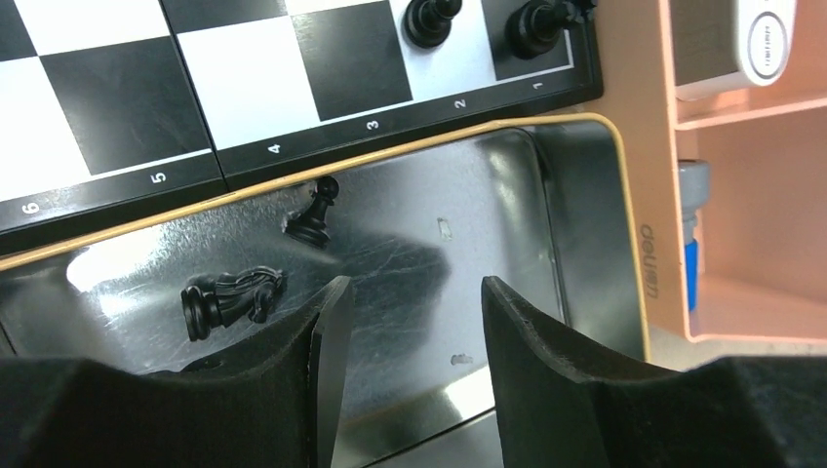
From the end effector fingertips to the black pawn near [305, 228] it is 4.3 cm.
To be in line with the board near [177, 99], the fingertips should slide 6.7 cm left.
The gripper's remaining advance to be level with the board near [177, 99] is 2.4 cm.
